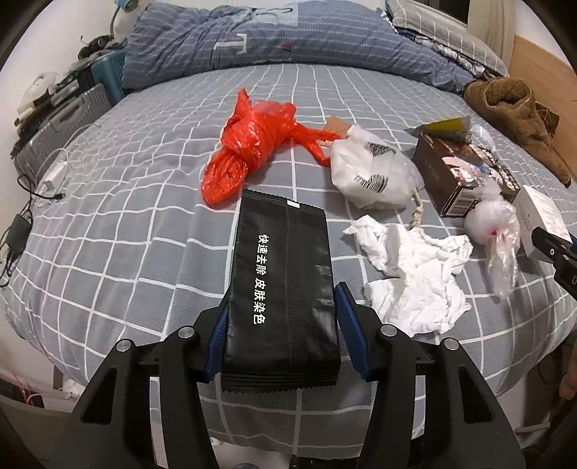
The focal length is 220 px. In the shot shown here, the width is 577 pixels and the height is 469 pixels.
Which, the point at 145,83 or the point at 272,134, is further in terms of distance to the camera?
the point at 145,83

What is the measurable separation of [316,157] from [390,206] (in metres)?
0.100

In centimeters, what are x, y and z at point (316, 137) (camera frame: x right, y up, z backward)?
(3.5, 11.6, -23.9)

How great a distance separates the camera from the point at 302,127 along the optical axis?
0.769ft

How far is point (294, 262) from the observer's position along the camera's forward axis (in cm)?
12.0

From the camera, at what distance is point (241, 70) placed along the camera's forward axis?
0.593 m

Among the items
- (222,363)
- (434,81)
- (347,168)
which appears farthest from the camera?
(434,81)

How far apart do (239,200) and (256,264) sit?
95 millimetres

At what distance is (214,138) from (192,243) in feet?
0.597

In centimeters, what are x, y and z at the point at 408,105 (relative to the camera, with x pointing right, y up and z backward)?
(28.0, 30.1, -38.6)

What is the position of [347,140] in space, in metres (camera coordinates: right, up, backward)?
(0.057, 0.090, -0.188)

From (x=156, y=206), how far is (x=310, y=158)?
0.552 feet

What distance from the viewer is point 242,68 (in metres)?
0.624

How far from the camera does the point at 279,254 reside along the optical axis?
0.120 metres

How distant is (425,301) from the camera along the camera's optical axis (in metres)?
0.115

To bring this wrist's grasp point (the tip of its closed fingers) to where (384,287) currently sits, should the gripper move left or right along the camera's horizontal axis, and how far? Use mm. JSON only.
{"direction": "right", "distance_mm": 62}

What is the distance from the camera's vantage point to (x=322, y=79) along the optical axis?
0.485 metres

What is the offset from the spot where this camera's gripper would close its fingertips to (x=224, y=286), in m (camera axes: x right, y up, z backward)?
(-0.041, 0.001, -0.013)

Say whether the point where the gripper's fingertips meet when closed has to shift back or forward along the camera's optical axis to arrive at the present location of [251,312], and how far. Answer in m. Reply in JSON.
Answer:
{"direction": "back", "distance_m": 0.034}

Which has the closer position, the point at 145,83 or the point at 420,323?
the point at 420,323

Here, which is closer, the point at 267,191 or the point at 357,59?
the point at 267,191

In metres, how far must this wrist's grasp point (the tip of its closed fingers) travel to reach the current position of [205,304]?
0.055

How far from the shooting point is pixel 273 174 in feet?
0.701

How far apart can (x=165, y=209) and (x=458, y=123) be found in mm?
314

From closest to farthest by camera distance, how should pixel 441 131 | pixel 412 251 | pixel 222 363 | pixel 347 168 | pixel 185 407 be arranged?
pixel 185 407 < pixel 222 363 < pixel 412 251 < pixel 347 168 < pixel 441 131

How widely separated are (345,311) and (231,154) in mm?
153

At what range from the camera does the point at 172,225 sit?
172mm
